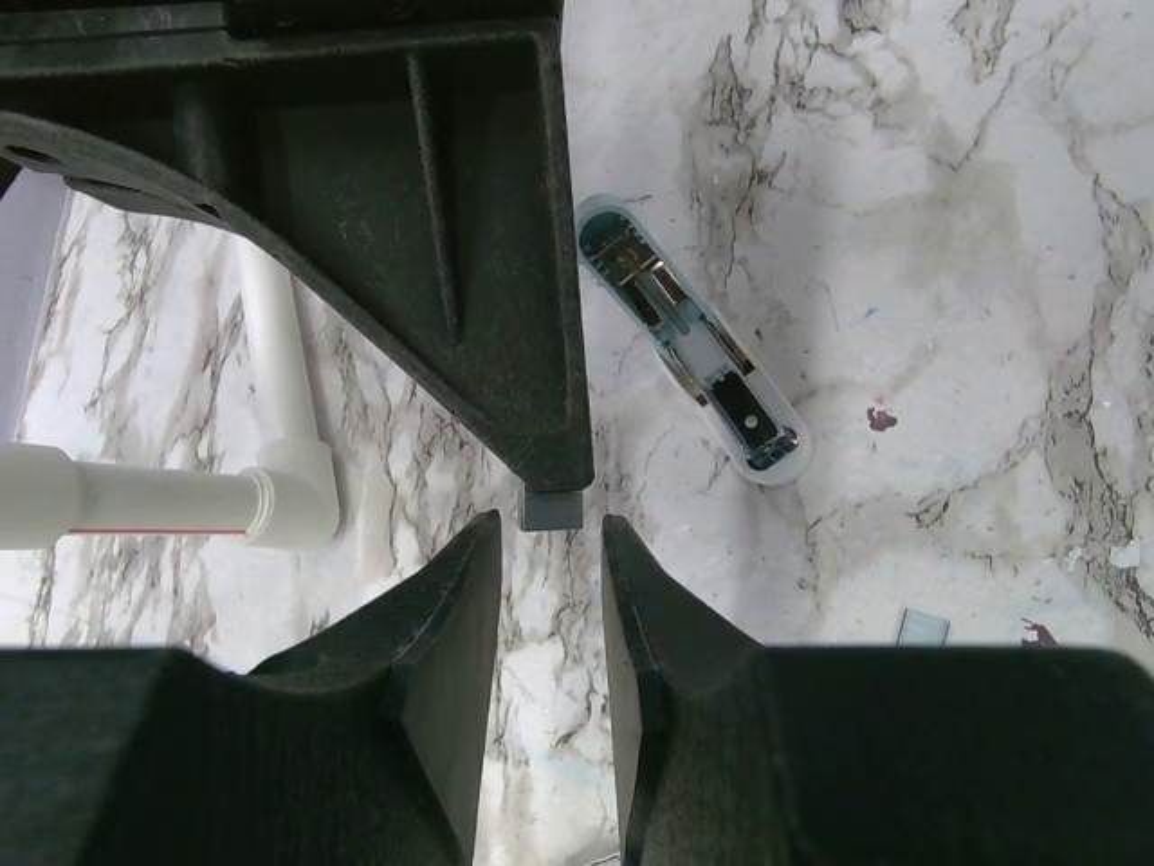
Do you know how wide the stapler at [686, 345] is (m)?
0.025

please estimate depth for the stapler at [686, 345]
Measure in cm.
24.9

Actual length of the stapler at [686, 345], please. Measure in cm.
11.4

